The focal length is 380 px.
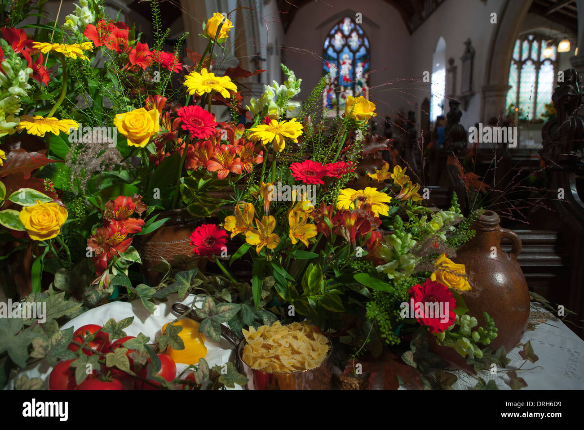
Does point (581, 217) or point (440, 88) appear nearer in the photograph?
point (581, 217)

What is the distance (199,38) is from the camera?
330 centimetres

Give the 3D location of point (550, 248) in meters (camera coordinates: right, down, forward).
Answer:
(0.73, 0.10, 1.07)

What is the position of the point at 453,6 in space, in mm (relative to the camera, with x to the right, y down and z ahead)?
(3853, -4978, 9062)

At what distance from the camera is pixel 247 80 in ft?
15.8

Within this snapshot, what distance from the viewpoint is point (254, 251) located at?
0.75 m

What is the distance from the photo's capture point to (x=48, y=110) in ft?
2.56

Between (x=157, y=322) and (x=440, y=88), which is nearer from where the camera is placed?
(x=157, y=322)

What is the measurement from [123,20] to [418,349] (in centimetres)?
291

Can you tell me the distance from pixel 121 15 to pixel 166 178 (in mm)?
2267

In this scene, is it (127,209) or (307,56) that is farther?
(307,56)

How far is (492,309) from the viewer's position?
655 millimetres

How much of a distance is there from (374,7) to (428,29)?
8.25ft

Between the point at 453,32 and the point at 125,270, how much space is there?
10.5m

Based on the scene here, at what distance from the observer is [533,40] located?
10633 millimetres

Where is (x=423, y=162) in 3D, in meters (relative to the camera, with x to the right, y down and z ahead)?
(0.27, -0.11, 0.77)

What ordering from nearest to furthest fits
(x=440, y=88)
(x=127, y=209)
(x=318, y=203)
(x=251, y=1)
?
(x=127, y=209) → (x=318, y=203) → (x=251, y=1) → (x=440, y=88)

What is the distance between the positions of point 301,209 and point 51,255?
51 cm

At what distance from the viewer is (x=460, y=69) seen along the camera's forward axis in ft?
29.2

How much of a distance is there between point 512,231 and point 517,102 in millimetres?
11570

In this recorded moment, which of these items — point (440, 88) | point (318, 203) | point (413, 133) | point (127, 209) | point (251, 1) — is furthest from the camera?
point (440, 88)

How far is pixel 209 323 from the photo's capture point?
0.62 m

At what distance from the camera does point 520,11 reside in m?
7.16
